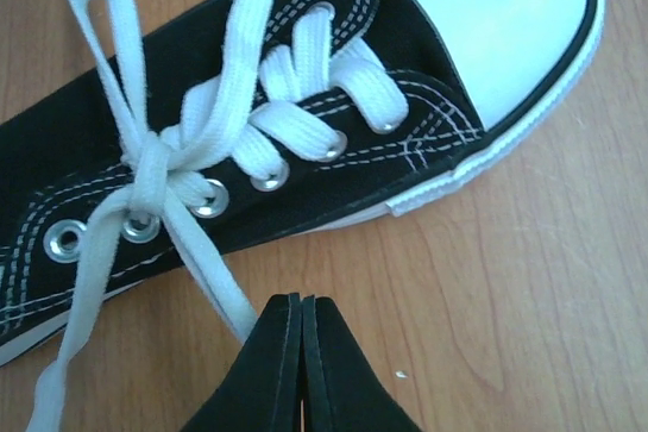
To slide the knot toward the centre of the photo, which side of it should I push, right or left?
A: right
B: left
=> B
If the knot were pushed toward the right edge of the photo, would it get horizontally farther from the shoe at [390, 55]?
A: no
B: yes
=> A
